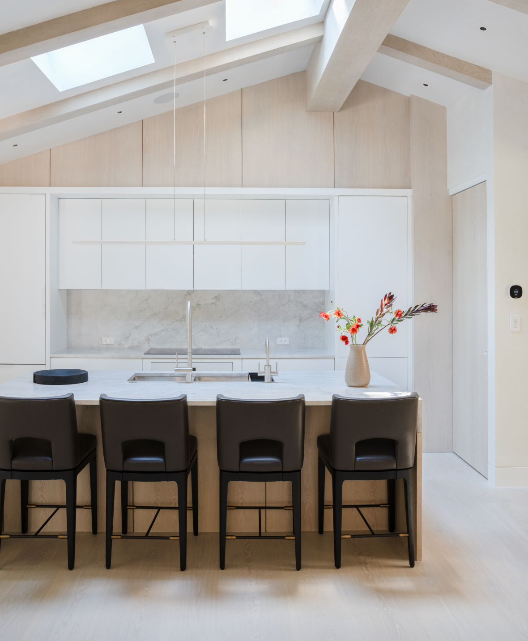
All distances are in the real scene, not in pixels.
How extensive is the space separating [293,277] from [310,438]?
6.76 feet

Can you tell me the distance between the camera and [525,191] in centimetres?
360

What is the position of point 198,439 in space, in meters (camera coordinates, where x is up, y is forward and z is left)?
(-0.70, 2.86, 0.39)

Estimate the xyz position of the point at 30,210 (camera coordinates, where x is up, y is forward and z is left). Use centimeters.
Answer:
(100, 439, 213)

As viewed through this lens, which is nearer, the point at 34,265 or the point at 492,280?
the point at 492,280

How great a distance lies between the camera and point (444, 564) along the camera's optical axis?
256cm

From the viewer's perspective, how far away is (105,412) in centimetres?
238

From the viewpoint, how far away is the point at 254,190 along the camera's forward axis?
4441mm

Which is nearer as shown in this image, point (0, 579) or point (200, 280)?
point (0, 579)

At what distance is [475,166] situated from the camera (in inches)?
153

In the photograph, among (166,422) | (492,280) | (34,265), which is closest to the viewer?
(166,422)

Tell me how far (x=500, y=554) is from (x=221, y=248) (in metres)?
3.25

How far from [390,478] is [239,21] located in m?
3.25

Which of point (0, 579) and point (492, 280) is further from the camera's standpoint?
point (492, 280)

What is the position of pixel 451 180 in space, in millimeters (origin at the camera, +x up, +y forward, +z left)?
(1275, 4391, -1707)

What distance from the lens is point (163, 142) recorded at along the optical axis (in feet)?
14.8

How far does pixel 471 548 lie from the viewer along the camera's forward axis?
2.73 meters

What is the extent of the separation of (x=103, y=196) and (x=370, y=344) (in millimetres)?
2843

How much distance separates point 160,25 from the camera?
313 centimetres

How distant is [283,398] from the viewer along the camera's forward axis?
2.43 metres

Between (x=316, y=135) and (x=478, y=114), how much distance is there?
55.5 inches

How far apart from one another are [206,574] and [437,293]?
318 centimetres

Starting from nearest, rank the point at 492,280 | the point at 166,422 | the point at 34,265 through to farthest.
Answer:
the point at 166,422 < the point at 492,280 < the point at 34,265
